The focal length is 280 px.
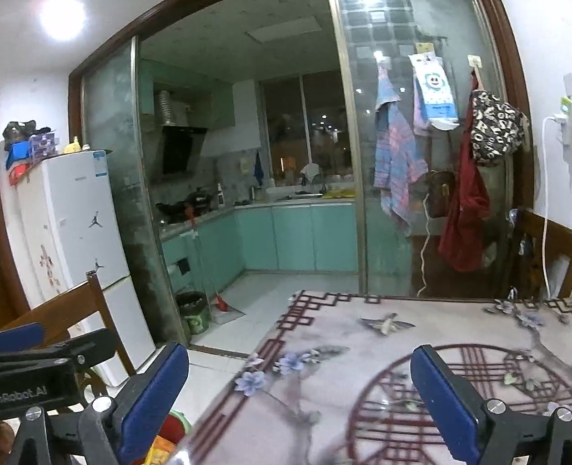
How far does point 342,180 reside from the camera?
3.05m

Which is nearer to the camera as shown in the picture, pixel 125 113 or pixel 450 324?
pixel 450 324

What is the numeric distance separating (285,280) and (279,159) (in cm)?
146.0

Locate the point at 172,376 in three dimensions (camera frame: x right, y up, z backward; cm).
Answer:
(-4.5, -5.5, -9.3)

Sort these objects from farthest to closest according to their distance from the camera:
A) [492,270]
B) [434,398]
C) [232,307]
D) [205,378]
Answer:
[232,307] > [205,378] > [492,270] > [434,398]

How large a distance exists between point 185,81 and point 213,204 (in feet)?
4.49

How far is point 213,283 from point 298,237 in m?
0.95

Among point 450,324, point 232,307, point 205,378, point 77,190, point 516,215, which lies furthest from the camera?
point 232,307

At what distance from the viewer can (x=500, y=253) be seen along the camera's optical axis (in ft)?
3.22

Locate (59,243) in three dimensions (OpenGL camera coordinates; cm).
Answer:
(-120.9, -1.2, -114.0)

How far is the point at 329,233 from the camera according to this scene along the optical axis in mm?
2687

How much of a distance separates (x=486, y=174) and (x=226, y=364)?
174.0cm

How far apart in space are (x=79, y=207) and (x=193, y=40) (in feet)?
5.05

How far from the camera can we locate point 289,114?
3.13m

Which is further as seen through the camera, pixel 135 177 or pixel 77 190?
pixel 135 177

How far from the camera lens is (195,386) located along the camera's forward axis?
1.39 metres

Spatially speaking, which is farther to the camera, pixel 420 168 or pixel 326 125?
pixel 326 125

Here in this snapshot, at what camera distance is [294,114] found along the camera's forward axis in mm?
3108

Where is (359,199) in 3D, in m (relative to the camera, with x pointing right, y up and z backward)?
(0.307, 0.141, -1.153)

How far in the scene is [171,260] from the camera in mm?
2052

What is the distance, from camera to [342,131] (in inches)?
116.98

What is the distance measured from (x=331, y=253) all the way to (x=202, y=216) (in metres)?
1.30

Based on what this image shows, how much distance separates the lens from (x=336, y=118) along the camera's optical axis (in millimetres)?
2956
